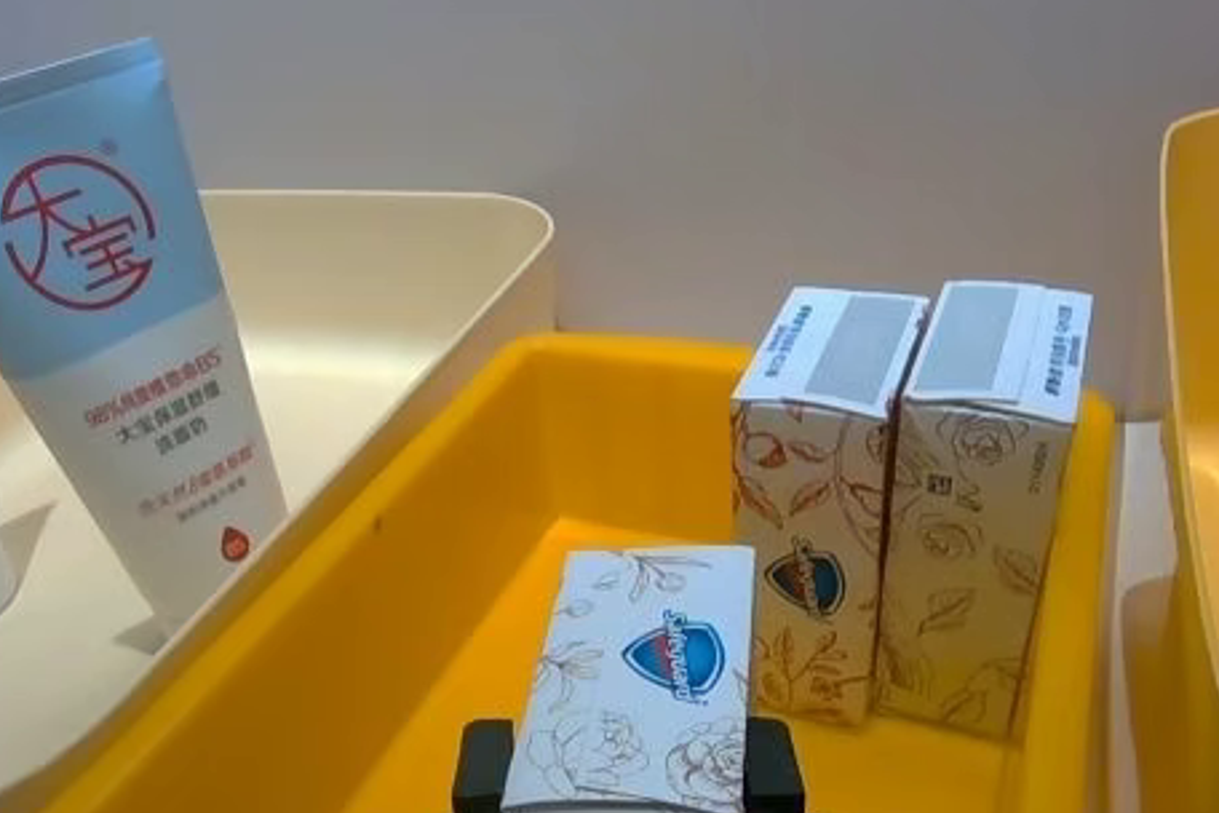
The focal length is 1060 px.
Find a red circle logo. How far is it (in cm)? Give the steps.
Pixel: (81, 228)
Edges: (77, 156), (77, 308)
Size in pixels = 308 - 156 = 152 px
Real size ~ 3.8 cm
Distance = focal length * real size / size in pixels = 1060 * 3.8 / 152 = 26.5 cm
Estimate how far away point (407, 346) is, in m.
0.489
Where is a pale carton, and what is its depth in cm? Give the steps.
Pixel: (626, 763)
Edges: (515, 759), (742, 762)
Size in pixels = sqrt((742 - 515)**2 + (762 - 759)**2) = 227 px
Real size ~ 3.4 cm
Distance = focal length * real size / size in pixels = 1060 * 3.4 / 227 = 15.9 cm
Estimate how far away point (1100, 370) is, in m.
0.394
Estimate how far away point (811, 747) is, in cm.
28.1
